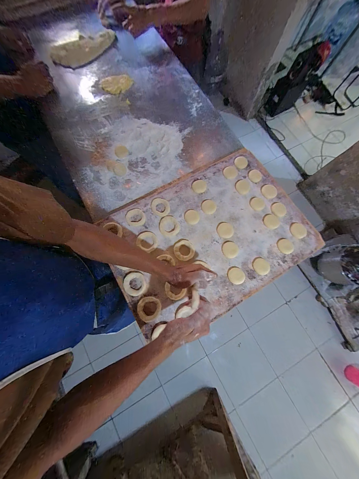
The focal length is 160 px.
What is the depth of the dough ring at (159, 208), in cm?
50.7
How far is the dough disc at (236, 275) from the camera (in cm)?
46.4
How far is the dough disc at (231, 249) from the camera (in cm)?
48.1
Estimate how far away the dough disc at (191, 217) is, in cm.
50.7
